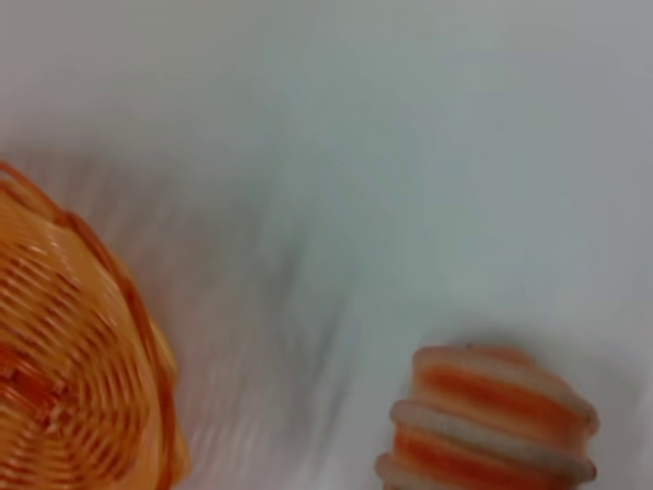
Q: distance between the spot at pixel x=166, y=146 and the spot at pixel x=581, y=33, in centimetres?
15.5 centimetres.
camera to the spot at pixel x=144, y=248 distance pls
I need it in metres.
0.234 metres.
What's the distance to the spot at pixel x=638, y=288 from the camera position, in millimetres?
198 millimetres.
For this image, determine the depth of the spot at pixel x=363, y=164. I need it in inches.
8.8 inches.
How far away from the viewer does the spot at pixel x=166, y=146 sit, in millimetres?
239 millimetres.
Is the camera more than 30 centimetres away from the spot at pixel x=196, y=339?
No.
